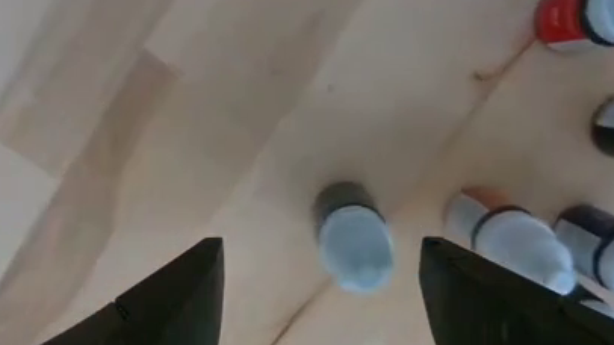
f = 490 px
<question>sideways + vertical offset from gripper axis to the small white-capped bottle at 502,230
Spell it out.</question>
<answer>Right four centimetres, up zero centimetres.</answer>
